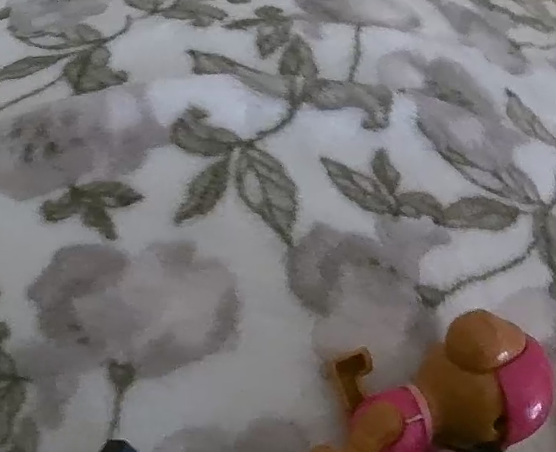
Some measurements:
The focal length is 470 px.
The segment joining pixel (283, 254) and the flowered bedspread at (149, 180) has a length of 0.054 meters.
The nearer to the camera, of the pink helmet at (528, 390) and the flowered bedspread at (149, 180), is the pink helmet.
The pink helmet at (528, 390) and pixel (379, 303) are 0.057 meters apart.
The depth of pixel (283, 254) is 0.153 meters.
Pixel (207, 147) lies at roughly 0.170 meters from the camera.
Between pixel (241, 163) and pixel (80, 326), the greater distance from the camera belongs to pixel (241, 163).
